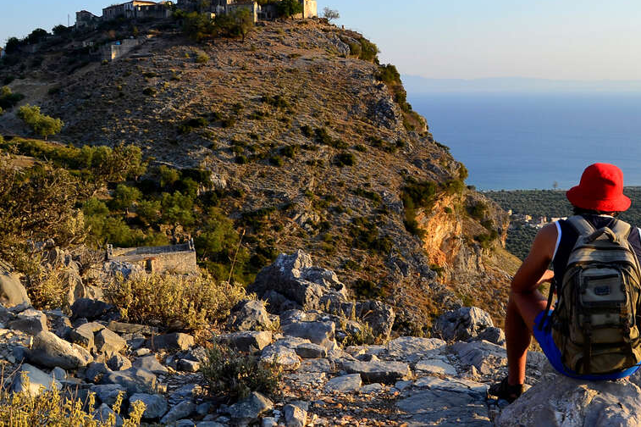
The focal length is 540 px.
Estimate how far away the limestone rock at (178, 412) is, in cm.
364.3
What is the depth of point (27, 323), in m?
4.500
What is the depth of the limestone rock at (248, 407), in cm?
367.8
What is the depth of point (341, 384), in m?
4.477
